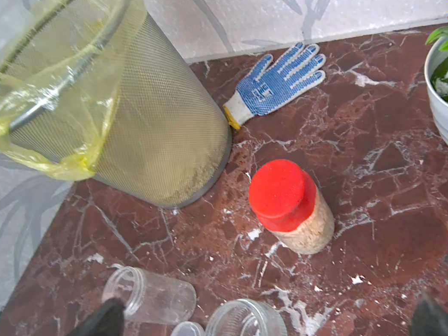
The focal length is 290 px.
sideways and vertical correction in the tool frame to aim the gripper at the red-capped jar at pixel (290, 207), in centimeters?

Right by 2.3 cm; down by 9.1 cm.

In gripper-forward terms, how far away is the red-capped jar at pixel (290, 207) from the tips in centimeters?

~16.9 cm.

